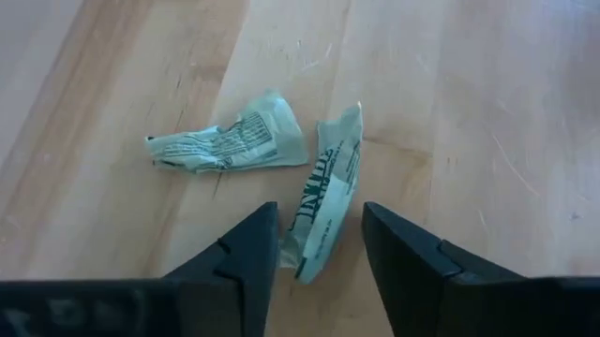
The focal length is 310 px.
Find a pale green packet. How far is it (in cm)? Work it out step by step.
Location: (261, 143)
Edge pixels: (179, 168), (296, 123)
Size in the image = sqrt((296 - 179)^2 + (168 - 123)^2) = 125 px
Real size: about 4.4 cm
Distance = focal length * real size / size in the image = 310 * 4.4 / 125 = 10.9 cm
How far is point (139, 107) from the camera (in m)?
0.122
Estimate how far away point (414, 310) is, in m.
0.074
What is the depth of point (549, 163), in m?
0.115
